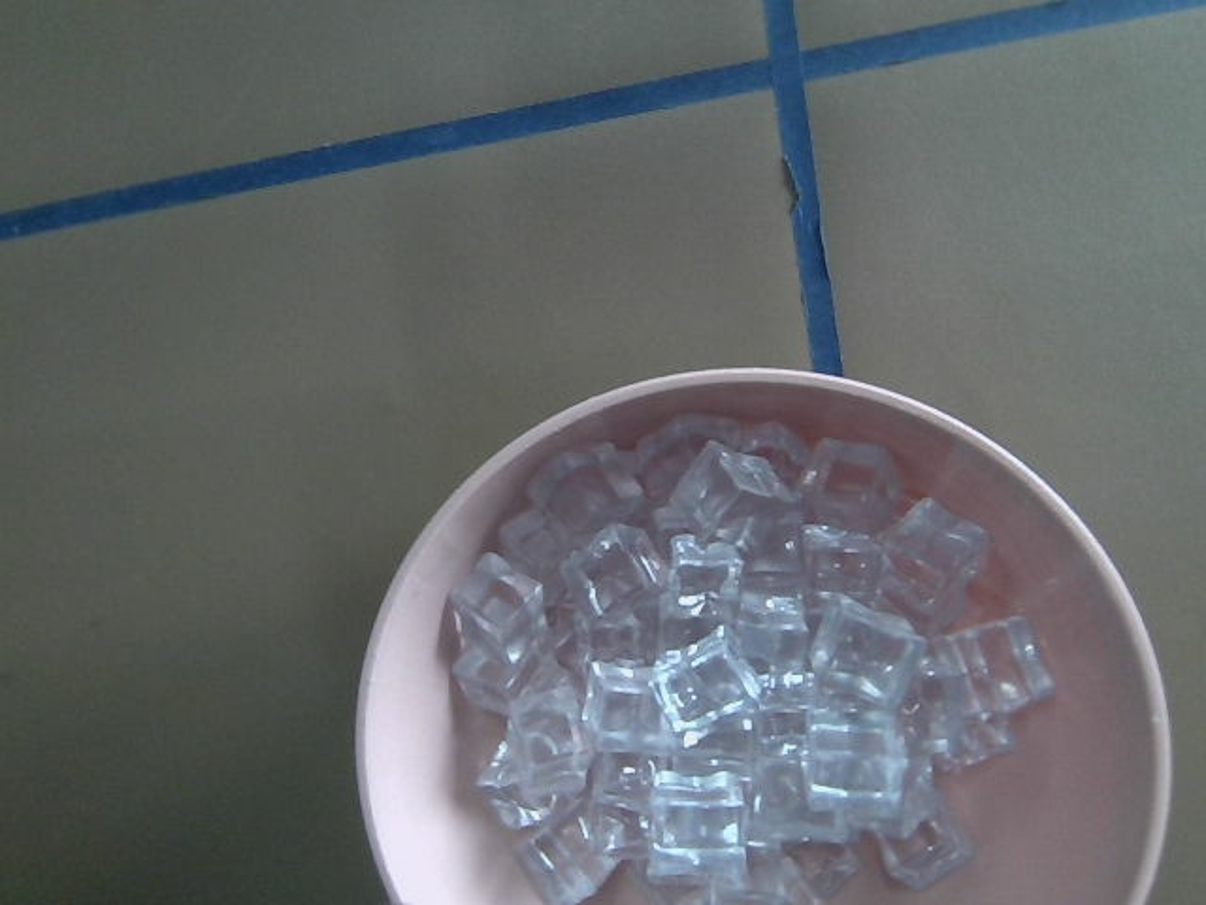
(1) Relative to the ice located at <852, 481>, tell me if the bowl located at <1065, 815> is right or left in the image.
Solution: Right.
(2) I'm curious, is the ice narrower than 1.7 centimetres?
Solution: No.
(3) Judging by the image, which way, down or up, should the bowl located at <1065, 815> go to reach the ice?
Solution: Up.
